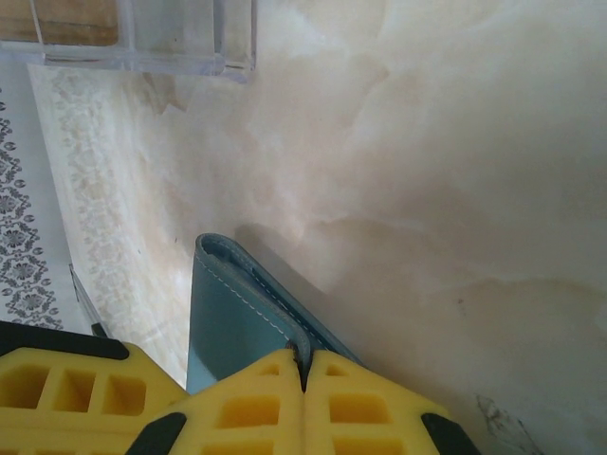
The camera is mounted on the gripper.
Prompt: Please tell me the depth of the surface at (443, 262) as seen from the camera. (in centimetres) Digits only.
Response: 6.8

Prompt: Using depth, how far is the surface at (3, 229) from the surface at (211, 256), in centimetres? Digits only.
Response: 65.8

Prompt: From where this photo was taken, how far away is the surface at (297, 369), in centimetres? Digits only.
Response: 8.1

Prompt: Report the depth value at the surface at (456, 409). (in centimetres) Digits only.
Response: 7.3

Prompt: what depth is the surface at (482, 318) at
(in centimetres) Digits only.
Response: 6.4

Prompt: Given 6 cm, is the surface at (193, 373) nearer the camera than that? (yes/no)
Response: no

